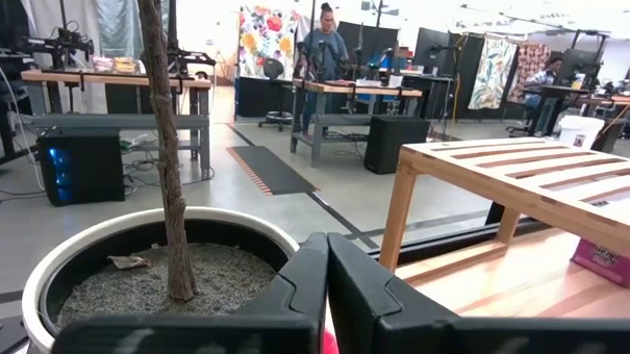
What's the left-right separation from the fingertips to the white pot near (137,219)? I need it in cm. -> 15.5 cm to the left.
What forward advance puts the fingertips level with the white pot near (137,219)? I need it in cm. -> Approximately 17.7 cm.
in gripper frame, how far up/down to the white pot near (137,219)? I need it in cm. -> 7.1 cm down.
